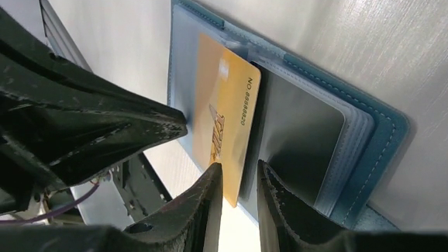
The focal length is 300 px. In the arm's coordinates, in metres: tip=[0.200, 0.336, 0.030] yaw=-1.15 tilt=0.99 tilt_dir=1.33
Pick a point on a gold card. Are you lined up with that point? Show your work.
Gold card: pixel (228, 81)
Spot straight below the gripper: (261, 160)
Gap right in the picture ≈ -0.016 m
Gap up in the picture ≈ 0.039 m
Picture right, in the arm's axes = (cos(yaw), sin(yaw)) = (cos(-1.15), sin(-1.15)) = (0.408, -0.913)
Picture up, in the arm's axes = (-sin(yaw), cos(yaw)) = (0.913, 0.408)
Move = gap right × picture right + gap up × picture up = -0.016 × (0.408, -0.913) + 0.039 × (0.913, 0.408) = (0.029, 0.031) m
Goal = tip + move = (0.200, 0.336) + (0.029, 0.031) = (0.229, 0.367) m
Length of the move = √(0.029² + 0.031²) = 0.042 m
Lined up (within 0.02 m)? 0.042 ≥ 0.02, so no
